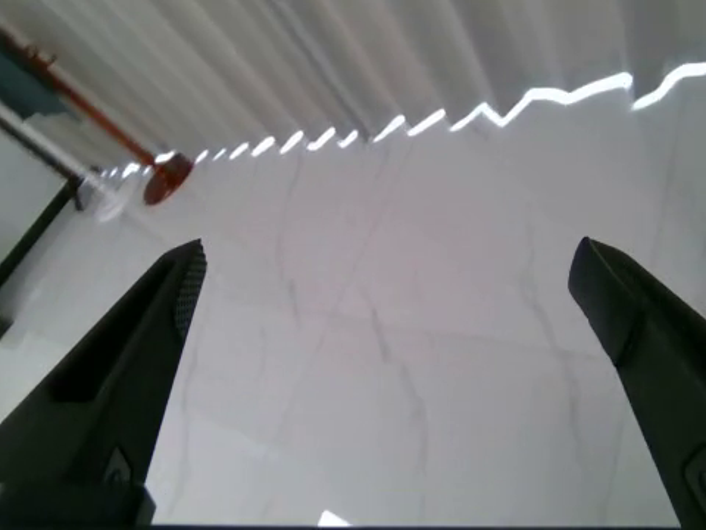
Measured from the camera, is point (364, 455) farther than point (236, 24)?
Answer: No.
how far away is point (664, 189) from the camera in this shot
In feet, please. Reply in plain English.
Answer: Point (664, 189) sits about 3.7 feet away.
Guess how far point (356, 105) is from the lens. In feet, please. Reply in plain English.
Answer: About 5.8 feet.
